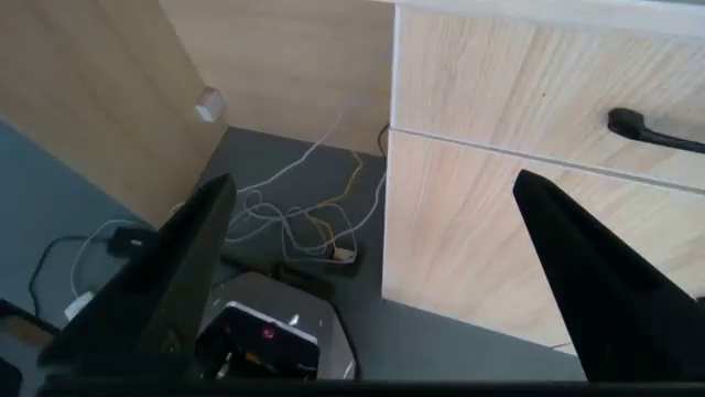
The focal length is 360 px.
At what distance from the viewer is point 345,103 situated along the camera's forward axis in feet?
3.98

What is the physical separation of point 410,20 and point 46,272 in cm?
150.1

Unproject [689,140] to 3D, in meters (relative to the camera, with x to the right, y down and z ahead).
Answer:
(0.273, -0.047, 0.290)

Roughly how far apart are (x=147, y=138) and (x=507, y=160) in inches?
43.98

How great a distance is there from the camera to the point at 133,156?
1.11 meters

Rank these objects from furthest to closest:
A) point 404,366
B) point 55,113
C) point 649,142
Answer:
point 404,366 → point 55,113 → point 649,142

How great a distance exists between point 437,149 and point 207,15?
3.074ft

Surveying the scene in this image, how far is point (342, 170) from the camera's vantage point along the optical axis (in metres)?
1.41

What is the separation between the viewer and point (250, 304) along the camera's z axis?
951 millimetres

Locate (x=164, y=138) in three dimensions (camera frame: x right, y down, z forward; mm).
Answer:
(-634, -204, 1216)

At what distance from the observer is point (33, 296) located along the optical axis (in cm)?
120.5

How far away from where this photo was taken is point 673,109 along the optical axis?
0.29 m

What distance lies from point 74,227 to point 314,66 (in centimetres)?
104.7

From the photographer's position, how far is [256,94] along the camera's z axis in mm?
1297

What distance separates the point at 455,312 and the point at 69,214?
137.9 centimetres

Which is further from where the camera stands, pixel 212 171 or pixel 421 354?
pixel 212 171

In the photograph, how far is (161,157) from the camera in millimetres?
1222

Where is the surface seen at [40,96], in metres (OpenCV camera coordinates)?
(-0.714, -0.234, 0.818)

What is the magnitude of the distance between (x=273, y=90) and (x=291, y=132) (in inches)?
9.01

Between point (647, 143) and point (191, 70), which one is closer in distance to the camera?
point (647, 143)

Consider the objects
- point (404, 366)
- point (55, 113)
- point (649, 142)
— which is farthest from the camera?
point (404, 366)

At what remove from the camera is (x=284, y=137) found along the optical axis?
149.2 centimetres

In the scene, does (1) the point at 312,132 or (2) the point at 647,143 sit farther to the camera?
(1) the point at 312,132
